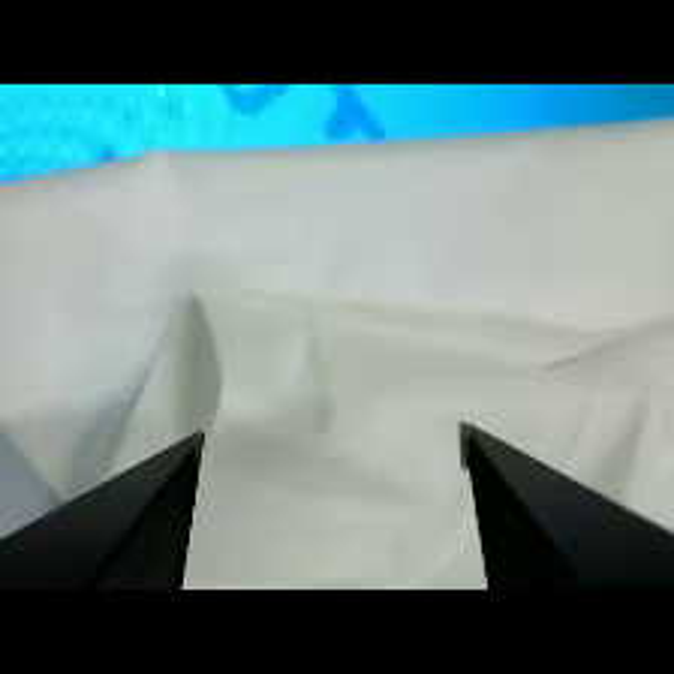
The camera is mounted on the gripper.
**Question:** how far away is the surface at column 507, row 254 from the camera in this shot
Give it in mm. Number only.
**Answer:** 251

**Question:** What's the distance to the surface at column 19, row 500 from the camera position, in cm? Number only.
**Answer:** 25.2

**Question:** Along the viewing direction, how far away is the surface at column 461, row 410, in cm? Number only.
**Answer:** 27.7

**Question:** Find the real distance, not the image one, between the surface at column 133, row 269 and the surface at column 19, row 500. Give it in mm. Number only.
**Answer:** 95

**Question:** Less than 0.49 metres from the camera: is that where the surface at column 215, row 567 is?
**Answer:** Yes.

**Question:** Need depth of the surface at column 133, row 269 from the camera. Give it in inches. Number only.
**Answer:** 8.8

